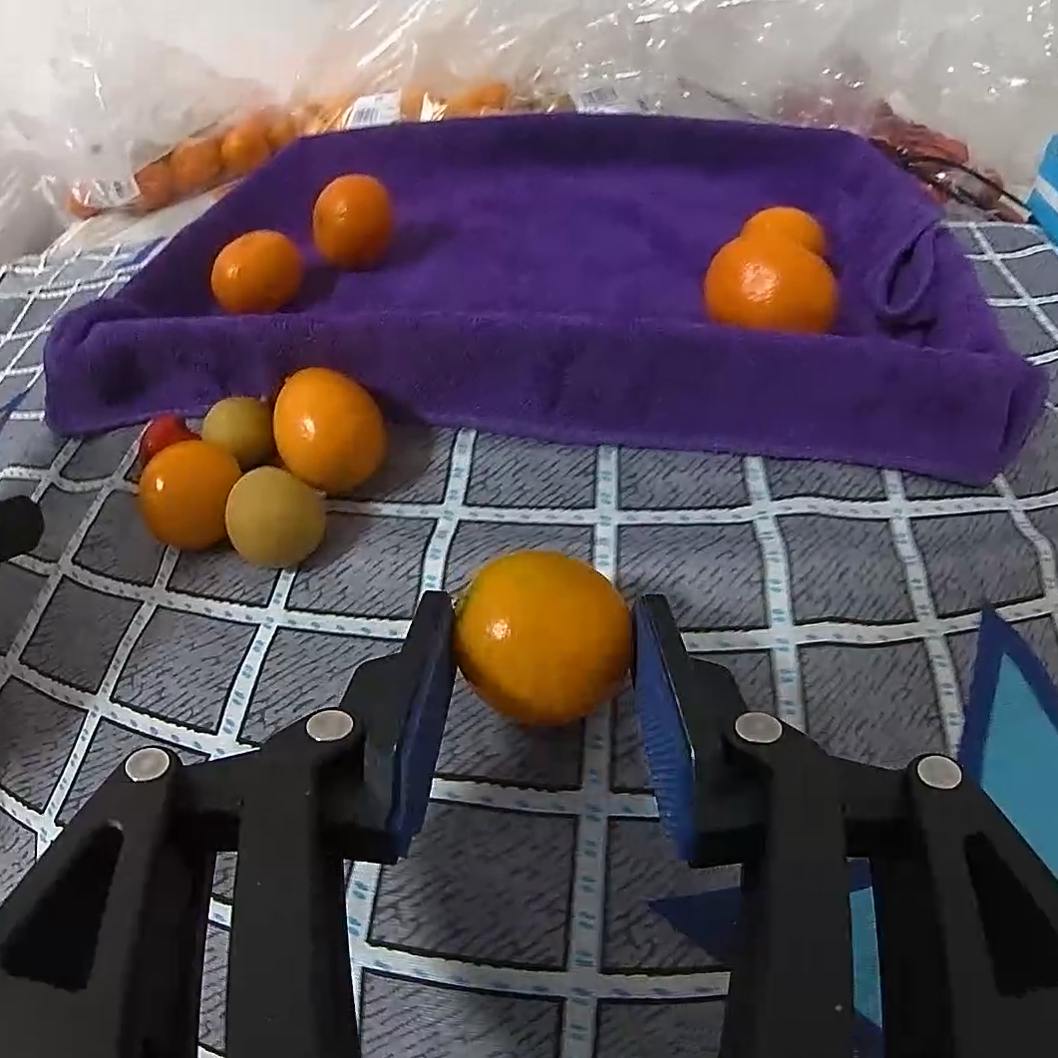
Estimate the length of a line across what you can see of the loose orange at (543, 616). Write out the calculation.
Physical size ~ 3.2 cm
Endpoints: (543, 550), (543, 726)
Size in the image = 726 - 550 = 176 px
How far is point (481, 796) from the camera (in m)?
0.110
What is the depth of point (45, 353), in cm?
18.5
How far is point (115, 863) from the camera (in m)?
0.046
